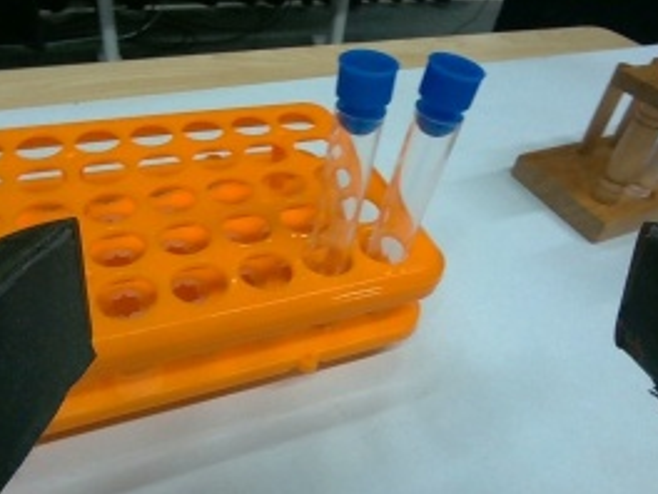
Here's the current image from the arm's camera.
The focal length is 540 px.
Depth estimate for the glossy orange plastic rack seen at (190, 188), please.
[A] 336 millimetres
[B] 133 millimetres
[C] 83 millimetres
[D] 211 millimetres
D
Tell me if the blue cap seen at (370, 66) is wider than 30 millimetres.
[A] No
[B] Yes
A
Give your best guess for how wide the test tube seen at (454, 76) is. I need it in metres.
0.014 metres
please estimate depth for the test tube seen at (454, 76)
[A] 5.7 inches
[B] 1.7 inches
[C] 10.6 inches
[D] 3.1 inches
A
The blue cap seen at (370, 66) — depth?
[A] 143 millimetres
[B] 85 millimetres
A
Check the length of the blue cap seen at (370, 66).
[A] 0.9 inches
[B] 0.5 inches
A
